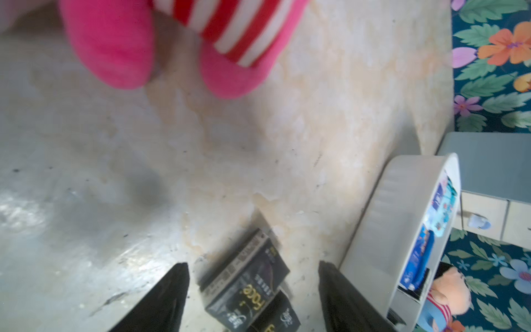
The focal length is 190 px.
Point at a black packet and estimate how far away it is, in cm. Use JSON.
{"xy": [238, 289], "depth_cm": 13.2}
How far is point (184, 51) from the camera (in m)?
0.11
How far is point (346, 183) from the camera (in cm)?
23.0
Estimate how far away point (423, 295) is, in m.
0.27
